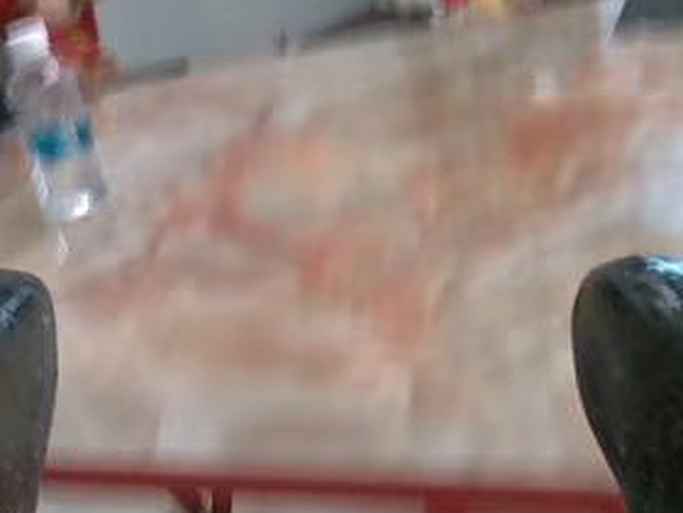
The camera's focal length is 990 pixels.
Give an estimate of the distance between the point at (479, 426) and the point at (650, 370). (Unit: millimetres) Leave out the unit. 285
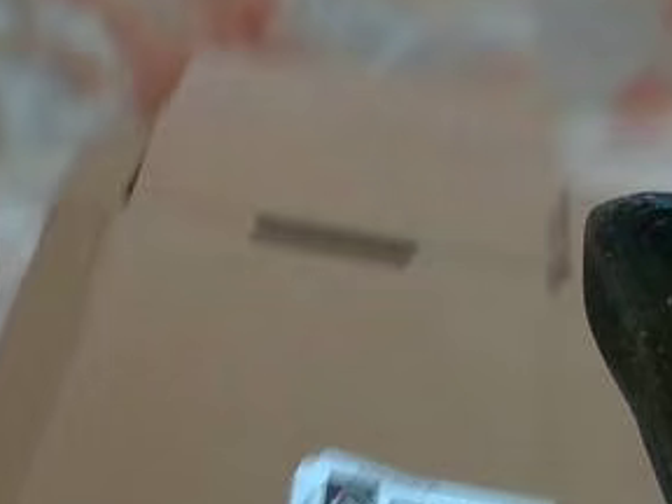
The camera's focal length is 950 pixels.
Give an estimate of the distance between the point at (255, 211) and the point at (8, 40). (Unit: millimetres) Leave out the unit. 113
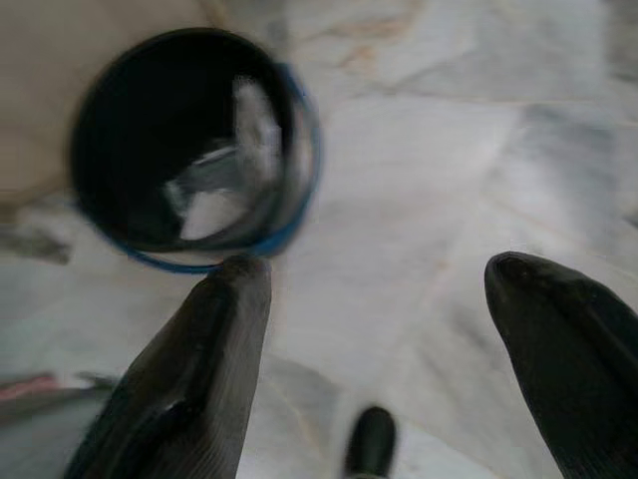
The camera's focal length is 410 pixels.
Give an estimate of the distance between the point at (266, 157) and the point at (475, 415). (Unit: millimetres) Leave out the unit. 508
